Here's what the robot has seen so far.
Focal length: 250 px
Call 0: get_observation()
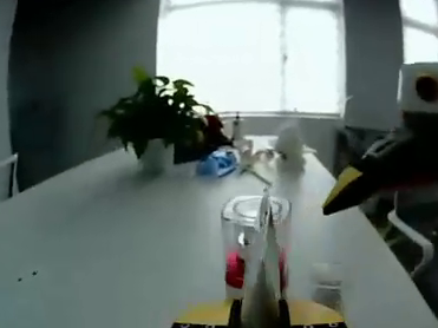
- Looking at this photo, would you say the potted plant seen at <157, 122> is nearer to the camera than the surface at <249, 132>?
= Yes
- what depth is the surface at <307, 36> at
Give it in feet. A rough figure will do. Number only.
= 6
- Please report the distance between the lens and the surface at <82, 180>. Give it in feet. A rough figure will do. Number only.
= 3
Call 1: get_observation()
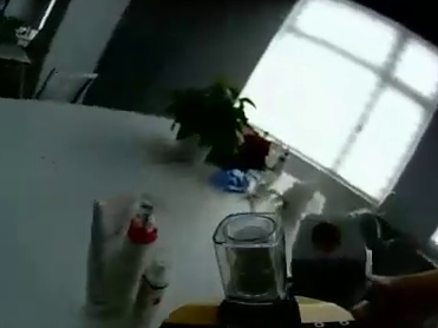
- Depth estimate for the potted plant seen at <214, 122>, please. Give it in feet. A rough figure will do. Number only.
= 3
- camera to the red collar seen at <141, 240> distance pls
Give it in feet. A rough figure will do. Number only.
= 1
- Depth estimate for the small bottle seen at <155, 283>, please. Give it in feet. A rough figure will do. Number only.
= 1
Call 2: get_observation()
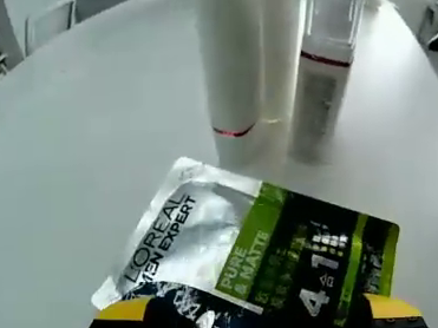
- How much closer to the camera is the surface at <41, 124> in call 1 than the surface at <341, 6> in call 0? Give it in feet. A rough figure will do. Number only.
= 3
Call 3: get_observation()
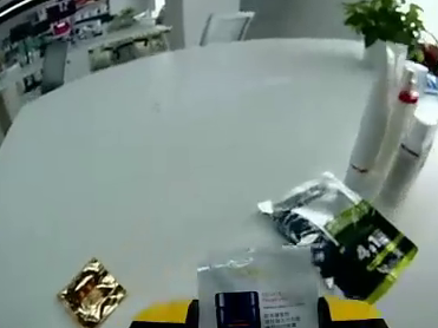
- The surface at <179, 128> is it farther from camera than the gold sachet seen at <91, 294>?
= Yes
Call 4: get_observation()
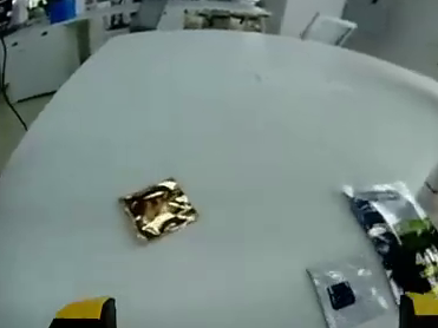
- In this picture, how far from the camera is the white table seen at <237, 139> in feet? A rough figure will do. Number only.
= 1
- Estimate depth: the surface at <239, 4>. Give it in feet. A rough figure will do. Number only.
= 9
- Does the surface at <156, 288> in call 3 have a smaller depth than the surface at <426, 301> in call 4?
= No
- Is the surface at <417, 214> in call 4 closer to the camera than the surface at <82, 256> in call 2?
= No
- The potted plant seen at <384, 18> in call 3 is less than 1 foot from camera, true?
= No
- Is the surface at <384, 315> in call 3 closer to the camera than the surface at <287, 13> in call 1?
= Yes
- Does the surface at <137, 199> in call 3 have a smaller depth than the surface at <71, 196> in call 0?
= Yes
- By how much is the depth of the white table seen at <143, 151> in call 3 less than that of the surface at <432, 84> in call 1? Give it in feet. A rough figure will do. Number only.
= 4
